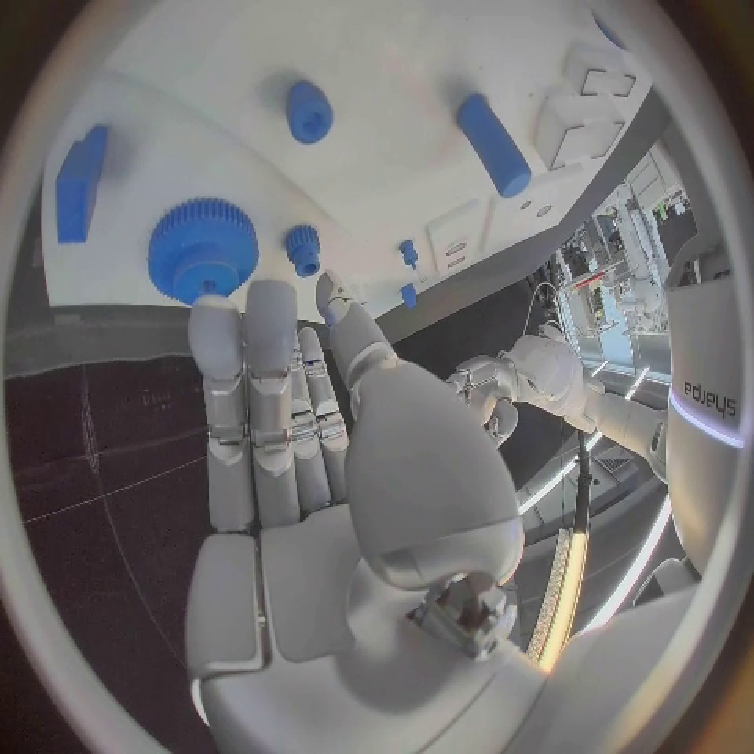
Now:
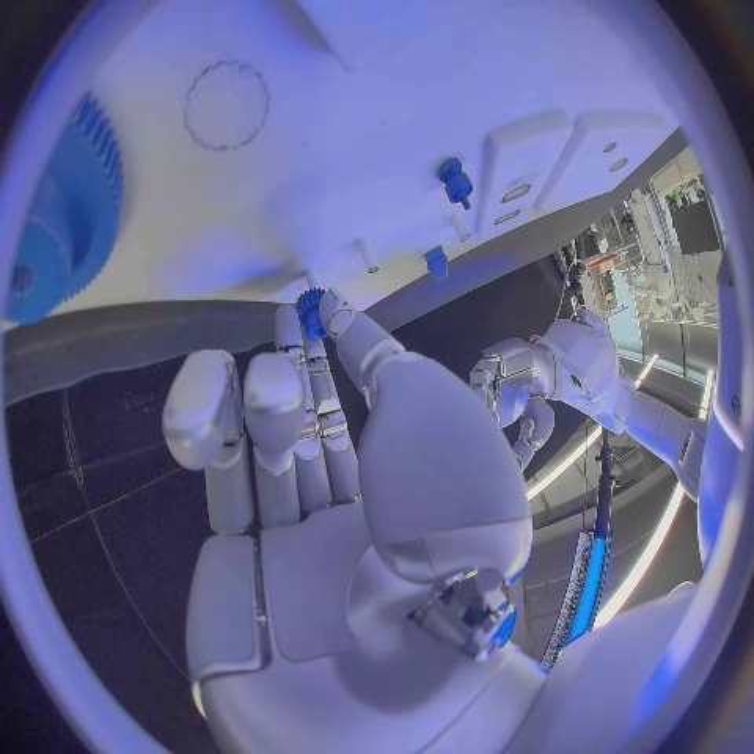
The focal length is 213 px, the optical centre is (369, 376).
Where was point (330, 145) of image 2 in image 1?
[340, 246]
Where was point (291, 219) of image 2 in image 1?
[317, 276]
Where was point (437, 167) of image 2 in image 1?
[397, 245]
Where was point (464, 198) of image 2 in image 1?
[413, 263]
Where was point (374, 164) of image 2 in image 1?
[361, 250]
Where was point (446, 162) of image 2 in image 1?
[403, 243]
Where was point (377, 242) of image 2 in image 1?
[365, 286]
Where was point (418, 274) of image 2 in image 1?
[396, 303]
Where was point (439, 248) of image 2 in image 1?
[410, 285]
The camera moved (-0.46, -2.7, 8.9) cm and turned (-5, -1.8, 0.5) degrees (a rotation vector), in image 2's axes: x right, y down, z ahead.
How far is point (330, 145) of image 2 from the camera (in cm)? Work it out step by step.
Match in image 1: (340, 246)
Lens distortion: too large to triangulate
Estimated depth ≈ 6.1 cm
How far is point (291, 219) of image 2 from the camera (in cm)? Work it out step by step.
Match in image 1: (317, 276)
Lens distortion: too large to triangulate
Estimated depth ≈ 8.9 cm
